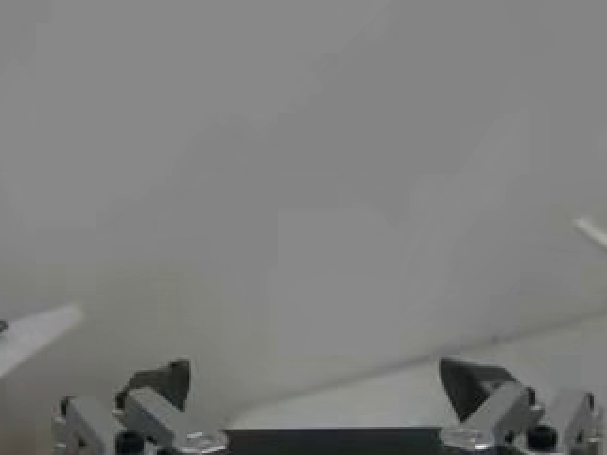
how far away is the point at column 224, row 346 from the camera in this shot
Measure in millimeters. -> 826 mm.
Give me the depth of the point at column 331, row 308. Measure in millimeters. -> 801 mm.
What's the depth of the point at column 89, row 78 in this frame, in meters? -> 0.767 m.
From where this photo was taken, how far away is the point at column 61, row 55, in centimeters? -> 76.4 cm.
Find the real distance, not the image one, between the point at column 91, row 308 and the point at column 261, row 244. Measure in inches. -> 9.9 in.
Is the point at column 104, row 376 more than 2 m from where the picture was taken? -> Nope.
